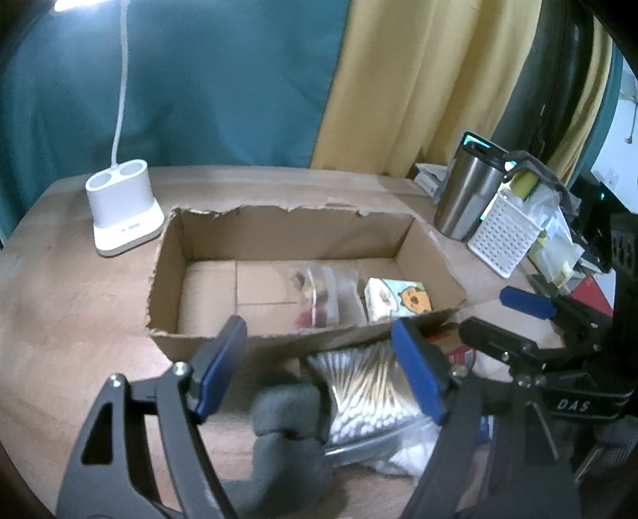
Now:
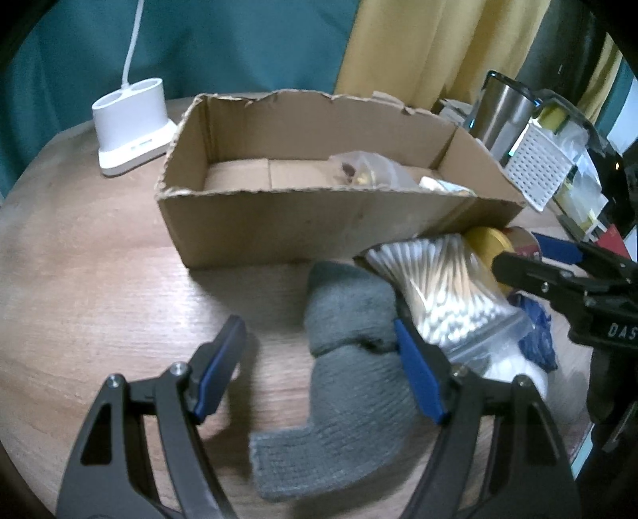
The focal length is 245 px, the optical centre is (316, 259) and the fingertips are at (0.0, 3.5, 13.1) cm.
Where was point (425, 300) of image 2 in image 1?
[340, 403]
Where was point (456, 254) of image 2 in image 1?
[381, 361]
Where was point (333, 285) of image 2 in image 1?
[268, 391]
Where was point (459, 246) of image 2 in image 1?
[386, 353]
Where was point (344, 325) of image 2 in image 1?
[273, 420]
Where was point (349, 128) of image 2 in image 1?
[305, 234]
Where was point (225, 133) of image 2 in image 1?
[198, 239]
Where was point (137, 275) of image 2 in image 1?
[133, 360]
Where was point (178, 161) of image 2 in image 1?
[159, 285]
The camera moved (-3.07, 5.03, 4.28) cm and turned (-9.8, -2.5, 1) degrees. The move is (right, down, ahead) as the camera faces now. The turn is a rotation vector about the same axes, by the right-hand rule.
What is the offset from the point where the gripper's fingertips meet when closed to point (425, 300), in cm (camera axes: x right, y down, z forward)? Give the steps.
In image 1: (340, 403)
Lens distortion: large, but it has little effect on this depth
With the camera's turn undone = (340, 403) rotated by (9.8, 2.5, -1) degrees = (351, 351)
Disparity in x = 351 − 425 = -74 px
Pixels from centre = 351 − 316 = 35 px
Depth = (focal length × move right − pixels from centre × move ahead) / disparity = (245 × (-3.07) − 35 × 4.28) / (-74) = (-752.15 − 149.8) / (-74) = -901.95 / (-74) = 12.2 cm
Right of the camera ≈ 5.9 cm
Down from the camera ≈ 2.2 cm
Offset = (right, down, depth) − fingertips = (5.9, 2.2, 12.2) − (0.0, 3.5, 13.1) = (5.9, -1.3, -0.9) cm
Would the fingertips close on that exact spot? no
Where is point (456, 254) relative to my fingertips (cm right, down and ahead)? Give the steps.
In image 1: (381, 361)
Lens distortion: too large to triangulate
Depth by eye ≈ 13.6 cm
Right of the camera ≈ 8.8 cm
Down from the camera ≈ -0.3 cm
Offset = (right, down, depth) − fingertips = (8.8, -0.3, 13.6) − (0.0, 3.5, 13.1) = (8.8, -3.8, 0.5) cm
Would the fingertips close on that exact spot? no
